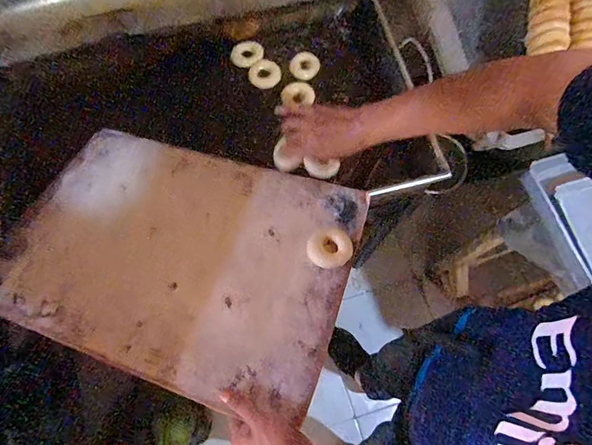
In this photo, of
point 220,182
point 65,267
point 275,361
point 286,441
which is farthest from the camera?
point 220,182

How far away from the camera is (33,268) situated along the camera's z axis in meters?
0.637

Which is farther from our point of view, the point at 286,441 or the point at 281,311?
the point at 281,311

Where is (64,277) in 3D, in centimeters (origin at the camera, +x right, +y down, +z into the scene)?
(-38.9, 9.3, 62.9)

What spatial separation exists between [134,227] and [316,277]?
0.341 metres

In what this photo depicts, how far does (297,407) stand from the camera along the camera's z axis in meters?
0.528

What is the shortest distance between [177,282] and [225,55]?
55.9 cm

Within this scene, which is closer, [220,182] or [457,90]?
[220,182]

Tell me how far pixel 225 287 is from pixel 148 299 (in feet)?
0.415

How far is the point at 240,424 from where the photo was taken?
20.28 inches

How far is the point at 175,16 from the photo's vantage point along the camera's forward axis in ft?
2.822

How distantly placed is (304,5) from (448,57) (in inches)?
13.71

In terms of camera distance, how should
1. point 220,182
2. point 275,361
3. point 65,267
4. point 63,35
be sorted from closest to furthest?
point 275,361, point 65,267, point 220,182, point 63,35

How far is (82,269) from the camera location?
2.100ft

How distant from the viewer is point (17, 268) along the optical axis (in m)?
0.635

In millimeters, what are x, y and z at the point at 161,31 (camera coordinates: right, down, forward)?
(-309, -433, 871)

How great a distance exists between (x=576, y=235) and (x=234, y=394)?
71.9 centimetres

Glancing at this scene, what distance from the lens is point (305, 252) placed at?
645 millimetres

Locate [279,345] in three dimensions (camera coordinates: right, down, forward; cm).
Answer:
(-2.6, 18.3, 57.6)

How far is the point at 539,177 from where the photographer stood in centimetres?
83.4

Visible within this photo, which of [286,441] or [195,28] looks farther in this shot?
[195,28]

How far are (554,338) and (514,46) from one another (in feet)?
2.427

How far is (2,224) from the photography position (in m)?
0.684
